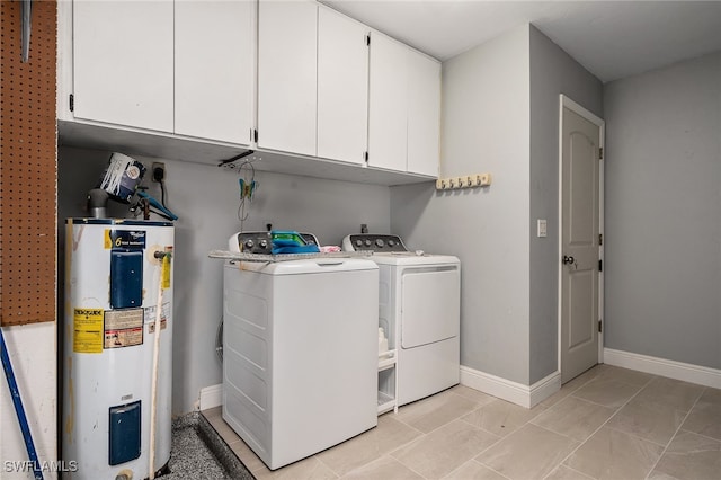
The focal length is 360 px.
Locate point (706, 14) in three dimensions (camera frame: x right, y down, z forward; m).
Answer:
(2.16, -1.41, 2.26)

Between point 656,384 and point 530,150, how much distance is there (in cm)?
208

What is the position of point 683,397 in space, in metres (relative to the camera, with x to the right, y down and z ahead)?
(2.26, 1.10, 2.54)

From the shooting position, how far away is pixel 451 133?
2838mm

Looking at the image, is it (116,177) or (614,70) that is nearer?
(116,177)

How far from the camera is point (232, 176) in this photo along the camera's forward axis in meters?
2.40

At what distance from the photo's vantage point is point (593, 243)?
3158 mm

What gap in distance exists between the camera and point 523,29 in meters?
2.40

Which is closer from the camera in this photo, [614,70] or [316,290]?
[316,290]

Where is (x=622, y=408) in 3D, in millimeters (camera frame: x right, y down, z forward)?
(1697, 1091, 2348)

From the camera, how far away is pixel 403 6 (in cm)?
221

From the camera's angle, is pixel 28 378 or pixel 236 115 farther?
pixel 236 115

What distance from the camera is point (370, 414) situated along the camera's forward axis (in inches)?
79.4

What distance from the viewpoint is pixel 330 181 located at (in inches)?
114

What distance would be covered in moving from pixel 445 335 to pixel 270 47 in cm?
212

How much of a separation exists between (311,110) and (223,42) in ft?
1.85

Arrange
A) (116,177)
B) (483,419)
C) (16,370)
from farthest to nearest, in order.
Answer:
(483,419) > (116,177) > (16,370)

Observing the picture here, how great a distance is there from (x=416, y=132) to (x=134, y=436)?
8.09ft

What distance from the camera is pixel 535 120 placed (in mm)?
2436

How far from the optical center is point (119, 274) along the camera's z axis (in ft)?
5.05

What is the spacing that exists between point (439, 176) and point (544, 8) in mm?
1241

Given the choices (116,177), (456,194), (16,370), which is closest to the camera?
(16,370)

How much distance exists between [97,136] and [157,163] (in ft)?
1.35
